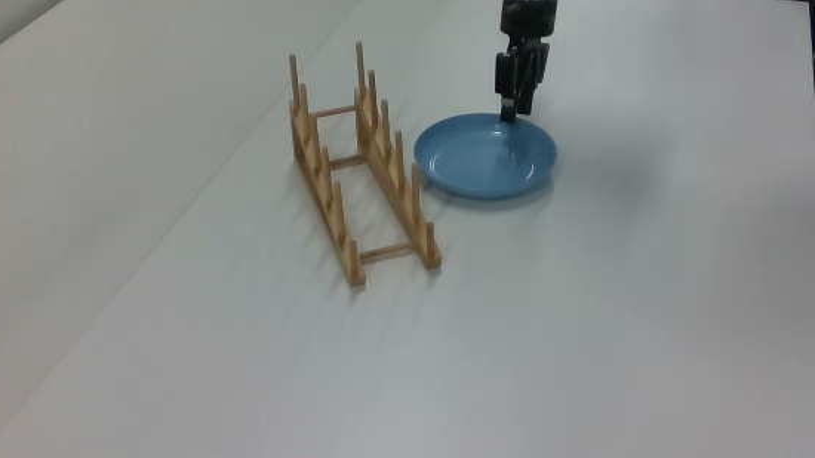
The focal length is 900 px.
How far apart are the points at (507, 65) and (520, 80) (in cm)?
4.2
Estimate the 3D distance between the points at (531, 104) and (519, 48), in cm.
11.3
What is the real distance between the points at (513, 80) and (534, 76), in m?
0.082
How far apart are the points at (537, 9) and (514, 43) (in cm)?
5.5
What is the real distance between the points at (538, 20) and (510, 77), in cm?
8.7
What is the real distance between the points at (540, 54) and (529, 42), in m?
0.032
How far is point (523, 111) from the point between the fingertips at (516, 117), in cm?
2.7
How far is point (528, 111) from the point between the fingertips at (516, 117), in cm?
2.8
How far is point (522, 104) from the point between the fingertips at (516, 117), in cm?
3.1
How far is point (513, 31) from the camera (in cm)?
125.5
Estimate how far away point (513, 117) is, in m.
1.294
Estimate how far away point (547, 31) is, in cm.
125.2
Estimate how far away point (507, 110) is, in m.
1.288
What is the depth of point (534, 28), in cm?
124.4
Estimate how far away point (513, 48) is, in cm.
126.0
